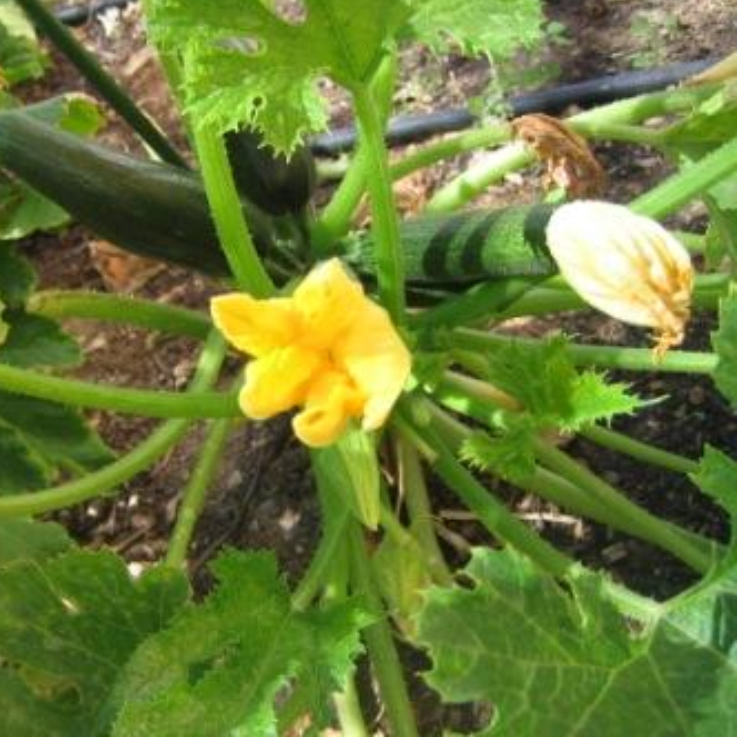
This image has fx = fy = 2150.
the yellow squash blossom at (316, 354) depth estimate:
109.1 cm.
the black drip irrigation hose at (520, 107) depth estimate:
173.7 cm.
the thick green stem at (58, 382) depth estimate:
124.6 cm.
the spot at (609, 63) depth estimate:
175.3 cm.
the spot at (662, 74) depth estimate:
170.2 cm.
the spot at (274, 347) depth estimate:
108.9 cm.
